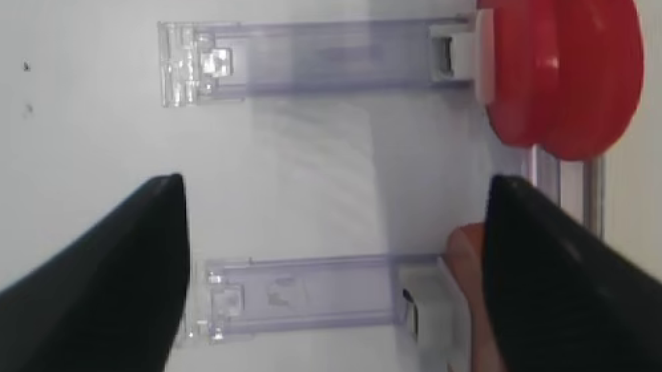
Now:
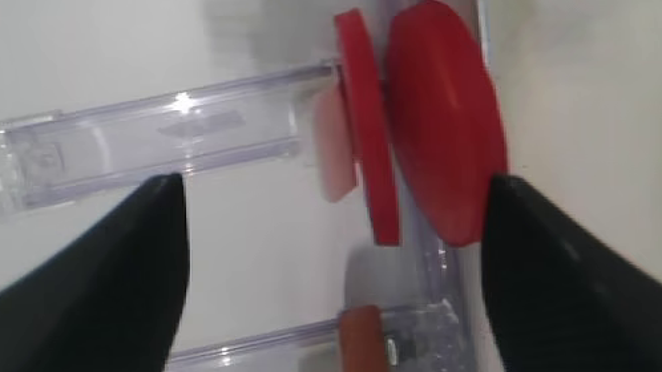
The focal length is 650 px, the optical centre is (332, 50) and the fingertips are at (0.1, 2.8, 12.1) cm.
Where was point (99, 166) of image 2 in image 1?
[259, 76]
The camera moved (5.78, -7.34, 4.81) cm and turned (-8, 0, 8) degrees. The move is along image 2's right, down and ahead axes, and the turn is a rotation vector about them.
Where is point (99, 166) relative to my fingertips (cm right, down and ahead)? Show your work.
In image 1: (259, 76)
Lens distortion: small
With the camera's turn undone = (259, 76) rotated by (8, 0, -8) degrees = (257, -5)
Disparity in y = -5 - 166 = -171 px
Pixels from centre = -5 - 50 = -55 px
Depth = (focal length · move down - pixels from centre · move ahead) / disparity = (650 · (-7.34) - (-55) · 4.81) / (-171) = (-4771 - (-264.55)) / (-171) = -4506.45 / (-171) = 26.4 cm
Right of the camera = (x - centre x) · depth / focal length = (99 - 332) · 26.4 / 650 = -9.5 cm
Down from the camera = (y - centre y) · depth / focal length = (166 - 50) · 26.4 / 650 = 4.7 cm
From the fingertips = (right, down, depth) - fingertips = (-9.5, 4.7, 26.4) - (0.1, 2.8, 12.1) = (-9.6, 1.9, 14.3) cm
If I closed now, would that point be between the fingertips? no
